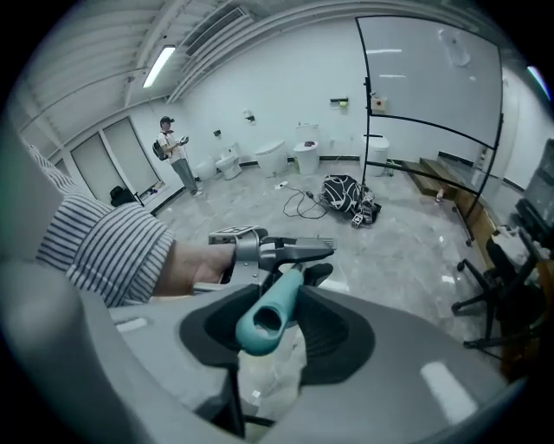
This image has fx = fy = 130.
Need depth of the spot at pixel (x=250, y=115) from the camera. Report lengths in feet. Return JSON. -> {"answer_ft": 7.6}
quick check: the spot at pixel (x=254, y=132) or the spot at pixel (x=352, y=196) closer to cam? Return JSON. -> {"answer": "spot at pixel (x=352, y=196)"}
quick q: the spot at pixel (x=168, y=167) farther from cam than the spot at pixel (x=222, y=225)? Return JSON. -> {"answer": true}
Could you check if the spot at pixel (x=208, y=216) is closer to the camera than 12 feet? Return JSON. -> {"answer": true}
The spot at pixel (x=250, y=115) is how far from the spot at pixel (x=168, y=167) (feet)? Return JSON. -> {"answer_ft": 8.6}
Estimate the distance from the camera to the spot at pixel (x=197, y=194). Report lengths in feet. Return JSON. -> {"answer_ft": 8.5}
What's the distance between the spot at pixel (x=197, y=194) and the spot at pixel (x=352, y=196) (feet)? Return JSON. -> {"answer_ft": 9.5}
